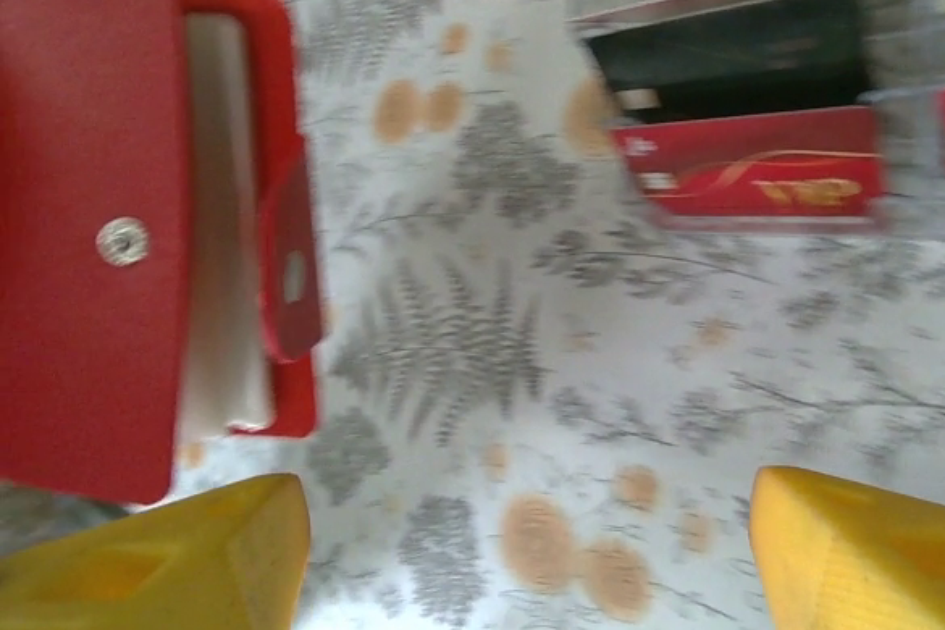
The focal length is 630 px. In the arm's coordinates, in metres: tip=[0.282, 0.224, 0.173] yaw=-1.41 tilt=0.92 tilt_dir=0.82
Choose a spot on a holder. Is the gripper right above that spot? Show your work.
Holder: pixel (96, 230)
Spot straight below the gripper: (817, 446)
Error right in the image ≈ -0.085 m
Error up in the image ≈ 0.050 m
Image right, in the arm's axes = (cos(yaw), sin(yaw)) = (cos(-1.41), sin(-1.41)) = (0.160, -0.987)
Image up, in the arm's axes = (-sin(yaw), cos(yaw)) = (0.987, 0.160)
Move = error right × image right + error up × image up = -0.085 × (0.160, -0.987) + 0.050 × (0.987, 0.160) = (0.036, 0.092) m
New position = tip + move = (0.282, 0.224) + (0.036, 0.092) = (0.318, 0.316) m
Distance to move = √(0.036² + 0.092²) = 0.099 m
Lined up (within 0.02 m)? 0.099 ≥ 0.02, so no
